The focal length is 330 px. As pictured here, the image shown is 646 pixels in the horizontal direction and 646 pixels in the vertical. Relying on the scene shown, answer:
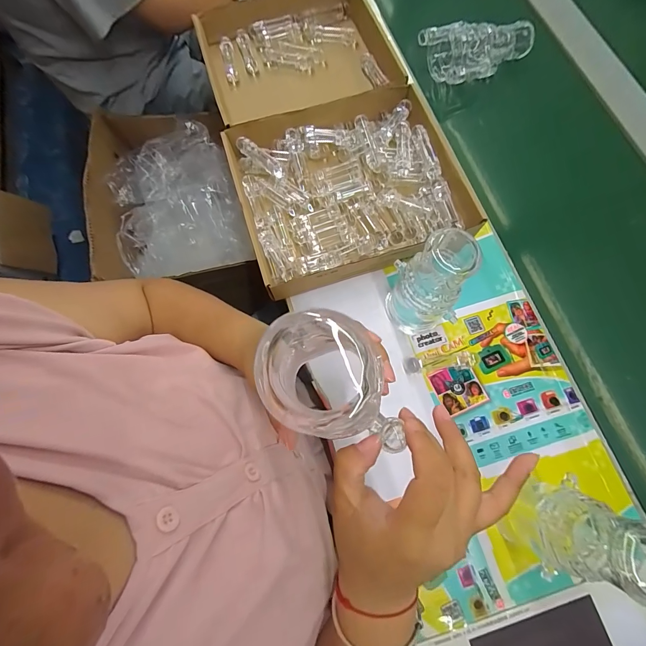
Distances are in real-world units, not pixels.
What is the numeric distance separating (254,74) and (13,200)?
1204 millimetres

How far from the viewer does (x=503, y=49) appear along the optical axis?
0.593 m

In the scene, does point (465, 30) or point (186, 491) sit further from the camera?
point (465, 30)

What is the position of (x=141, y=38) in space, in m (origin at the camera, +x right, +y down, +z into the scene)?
(-0.382, -0.599, 0.704)

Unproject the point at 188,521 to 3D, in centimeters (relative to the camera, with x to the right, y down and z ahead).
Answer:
(-9.0, 13.3, 22.4)

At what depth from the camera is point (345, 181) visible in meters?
0.522

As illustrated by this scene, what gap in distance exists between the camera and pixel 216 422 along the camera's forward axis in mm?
281

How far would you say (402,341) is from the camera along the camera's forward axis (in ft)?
1.536

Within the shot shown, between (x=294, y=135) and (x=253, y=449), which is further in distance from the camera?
(x=294, y=135)

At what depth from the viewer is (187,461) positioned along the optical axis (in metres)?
0.248

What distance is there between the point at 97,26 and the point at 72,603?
2.818 ft

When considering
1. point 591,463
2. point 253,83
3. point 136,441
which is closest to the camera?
point 136,441

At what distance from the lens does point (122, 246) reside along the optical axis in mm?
681

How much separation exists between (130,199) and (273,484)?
0.750 metres

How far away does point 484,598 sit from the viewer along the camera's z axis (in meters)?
0.379

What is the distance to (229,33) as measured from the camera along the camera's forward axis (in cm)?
62.5

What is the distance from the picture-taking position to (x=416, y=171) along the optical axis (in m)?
0.527

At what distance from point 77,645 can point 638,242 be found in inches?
39.43

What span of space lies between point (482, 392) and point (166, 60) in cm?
98.0

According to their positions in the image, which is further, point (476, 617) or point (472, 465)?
point (476, 617)

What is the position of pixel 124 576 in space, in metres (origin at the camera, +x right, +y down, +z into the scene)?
(-0.111, 0.142, 0.187)

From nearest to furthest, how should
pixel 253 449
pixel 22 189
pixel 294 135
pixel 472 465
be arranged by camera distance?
pixel 472 465, pixel 253 449, pixel 294 135, pixel 22 189

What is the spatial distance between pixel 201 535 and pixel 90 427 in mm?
103
